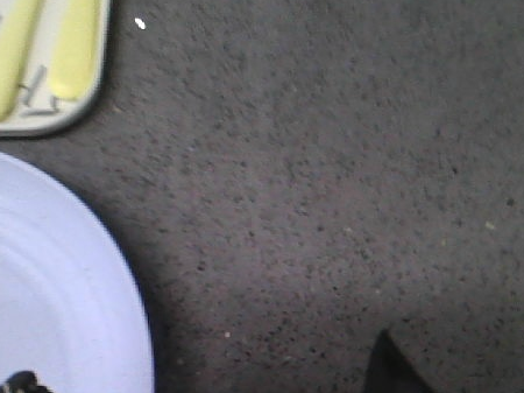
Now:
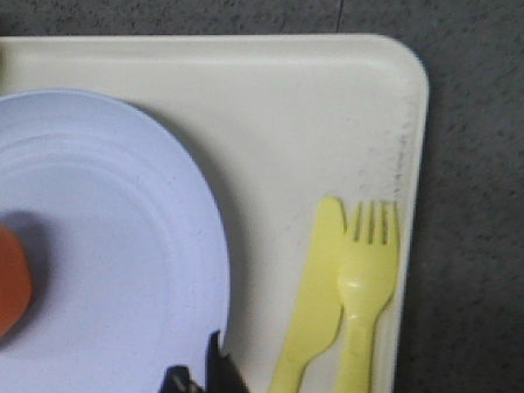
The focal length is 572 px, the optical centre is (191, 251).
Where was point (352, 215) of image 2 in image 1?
out of view
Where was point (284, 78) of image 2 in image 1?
out of view
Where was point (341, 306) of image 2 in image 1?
out of view
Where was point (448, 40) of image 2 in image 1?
out of view
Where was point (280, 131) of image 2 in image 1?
out of view
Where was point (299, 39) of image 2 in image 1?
out of view
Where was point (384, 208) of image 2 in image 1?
out of view
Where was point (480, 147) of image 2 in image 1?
out of view
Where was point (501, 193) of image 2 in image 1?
out of view
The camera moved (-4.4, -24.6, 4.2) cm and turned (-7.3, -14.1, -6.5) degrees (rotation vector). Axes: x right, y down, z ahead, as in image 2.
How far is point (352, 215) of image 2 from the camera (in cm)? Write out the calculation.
In image 1: out of view, so can't triangulate
Depth ≈ 27.2 cm
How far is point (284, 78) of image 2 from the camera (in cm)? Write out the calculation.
In image 1: out of view, so can't triangulate
Depth ≈ 30.1 cm
